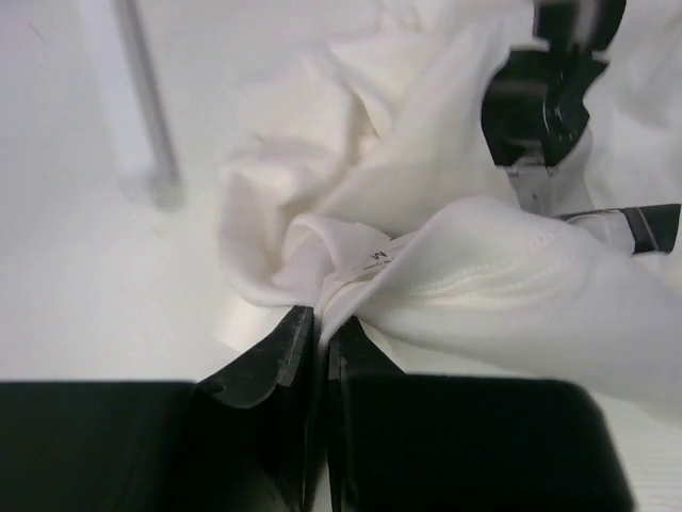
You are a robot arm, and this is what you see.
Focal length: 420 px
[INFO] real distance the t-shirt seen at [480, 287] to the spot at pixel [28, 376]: 439 millimeters
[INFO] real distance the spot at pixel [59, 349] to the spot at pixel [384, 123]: 346 millimeters
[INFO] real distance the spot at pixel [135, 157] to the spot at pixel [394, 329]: 241 millimeters
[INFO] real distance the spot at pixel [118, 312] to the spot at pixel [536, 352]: 326 millimeters
